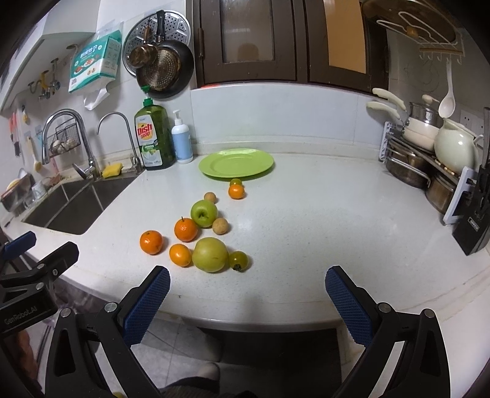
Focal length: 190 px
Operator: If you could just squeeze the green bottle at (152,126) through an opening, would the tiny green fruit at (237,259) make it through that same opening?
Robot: Yes
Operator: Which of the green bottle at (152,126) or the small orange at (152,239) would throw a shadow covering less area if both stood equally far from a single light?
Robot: The small orange
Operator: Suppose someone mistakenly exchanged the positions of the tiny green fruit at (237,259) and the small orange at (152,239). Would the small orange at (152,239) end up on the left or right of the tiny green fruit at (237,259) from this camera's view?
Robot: Right
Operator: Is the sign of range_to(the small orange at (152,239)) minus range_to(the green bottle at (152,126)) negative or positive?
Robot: Negative
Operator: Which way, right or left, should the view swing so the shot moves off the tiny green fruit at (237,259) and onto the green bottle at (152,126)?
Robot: Left
